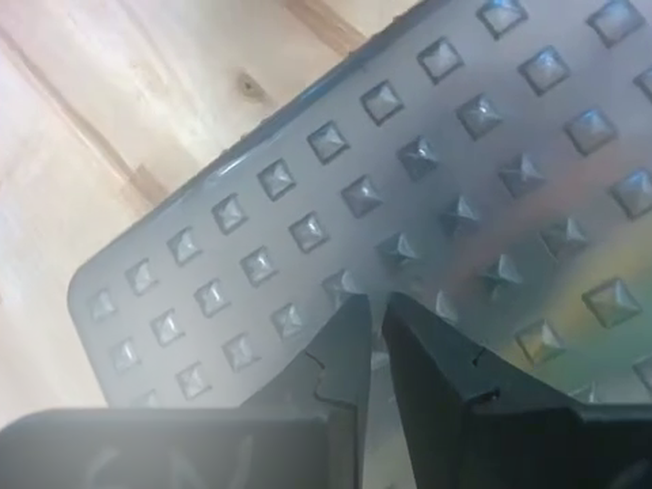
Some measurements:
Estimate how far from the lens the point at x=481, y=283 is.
4.8 inches or so.
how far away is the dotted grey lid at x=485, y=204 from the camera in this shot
Approximately 4.8 inches.
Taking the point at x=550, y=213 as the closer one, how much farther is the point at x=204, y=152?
The point at x=204, y=152 is 3.1 inches farther back.
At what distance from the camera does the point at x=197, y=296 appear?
It's 5.8 inches away.
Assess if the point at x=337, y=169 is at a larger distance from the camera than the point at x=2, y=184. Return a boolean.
false
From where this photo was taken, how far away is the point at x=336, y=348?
It's about 2.9 inches away.
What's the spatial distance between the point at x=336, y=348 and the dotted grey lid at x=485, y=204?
Just about 2.7 inches.
